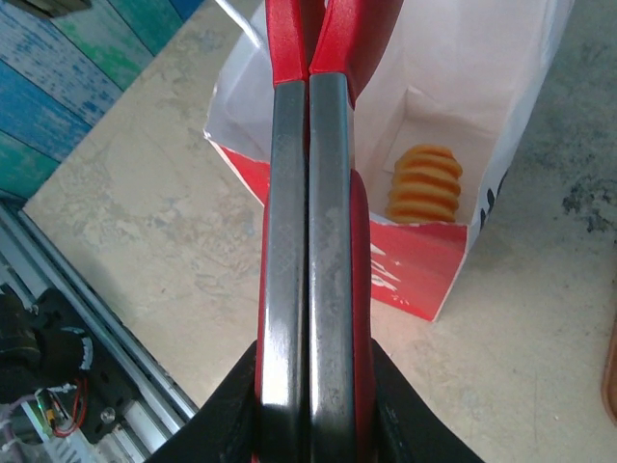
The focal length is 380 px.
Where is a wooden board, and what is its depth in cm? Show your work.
Position in the image: (26, 168)
Edges: (6, 191), (29, 148)
Size in the image = √((29 − 6)² + (191 − 148)²) = 49 px
Actual size ≈ 7.9 cm
Depth = focal length × actual size ÷ size in the image = 380 × 7.9 ÷ 49 = 61.3 cm
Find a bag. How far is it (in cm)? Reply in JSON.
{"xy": [455, 84], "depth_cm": 33.6}
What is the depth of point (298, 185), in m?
0.07
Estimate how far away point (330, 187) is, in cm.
7.2
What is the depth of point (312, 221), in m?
0.07
